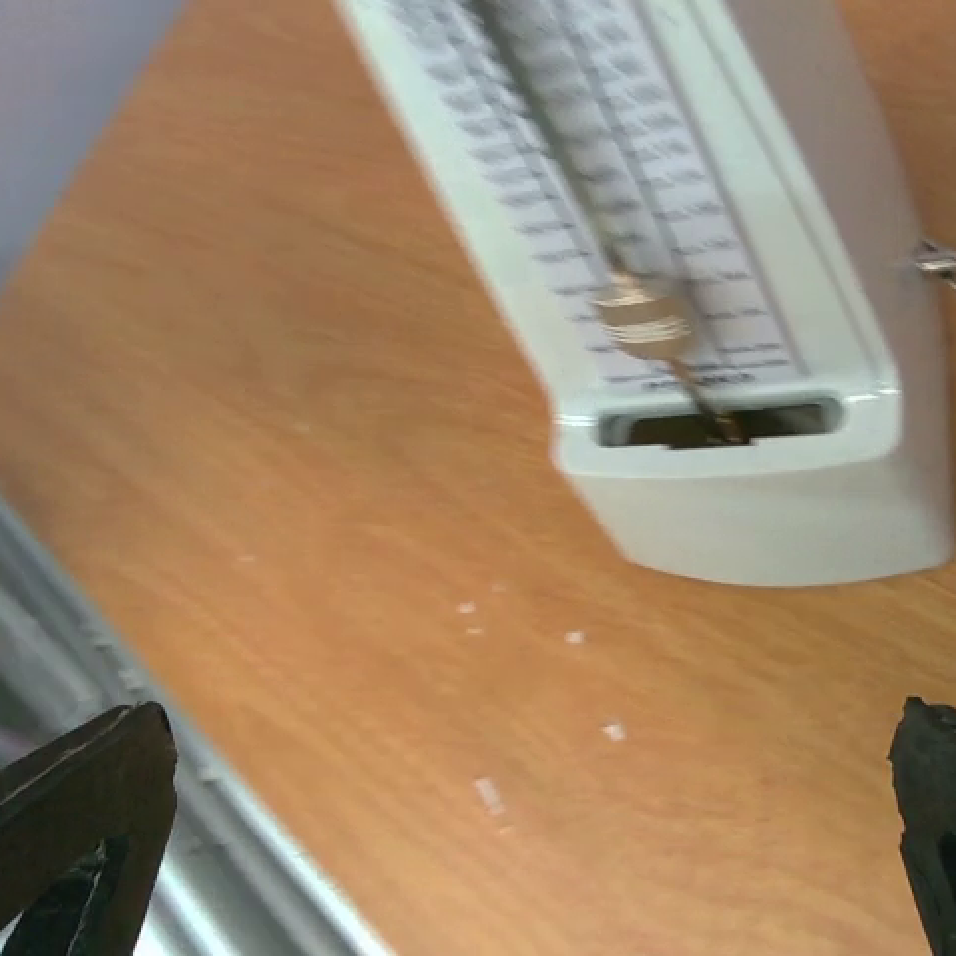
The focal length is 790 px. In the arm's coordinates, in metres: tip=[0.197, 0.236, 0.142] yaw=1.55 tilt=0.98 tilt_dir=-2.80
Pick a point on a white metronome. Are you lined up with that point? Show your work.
White metronome: at (672, 188)
Going straight down, the gripper lands at: (773, 796)
Gap right in the picture ≈ 0.022 m (as if seen from straight overhead; perspective puts the point's pixel left of the landing spot)
Gap up in the picture ≈ 0.086 m
Picture right, in the arm's axes = (cos(yaw), sin(yaw)) = (cos(1.55), sin(1.55)) = (0.021, 1.000)
Picture up, in the arm's axes = (-sin(yaw), cos(yaw)) = (-1.000, 0.021)
Move = gap right * picture right + gap up * picture up = 0.022 * (0.021, 1.000) + 0.086 * (-1.000, 0.021) = (-0.086, 0.024) m
Goal = tip + move = (0.197, 0.236) + (-0.086, 0.024) = (0.111, 0.260) m
Distance to move = sqrt((-0.086)^2 + 0.024^2) = 0.089 m
Lined up (within 0.02 m)? 0.089 >= 0.02, so no
